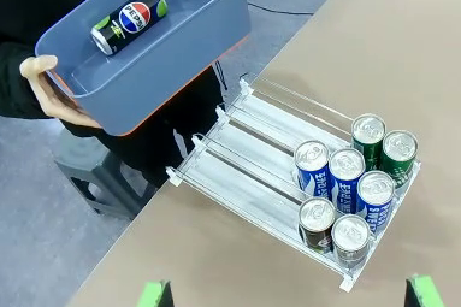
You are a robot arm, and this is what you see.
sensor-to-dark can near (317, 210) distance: 59.3 centimeters.
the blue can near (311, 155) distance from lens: 61.9 centimeters.
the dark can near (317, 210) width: 4.4 centimeters.
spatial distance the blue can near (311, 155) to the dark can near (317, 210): 7.9 centimeters.
